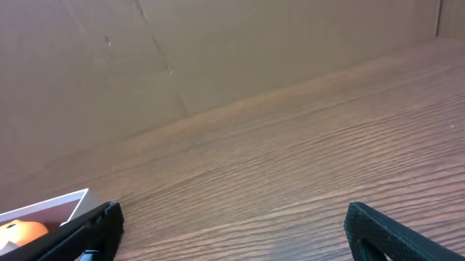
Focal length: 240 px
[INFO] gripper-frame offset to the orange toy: 9.8 inches left, 6.1 inches down and 5.0 inches forward.
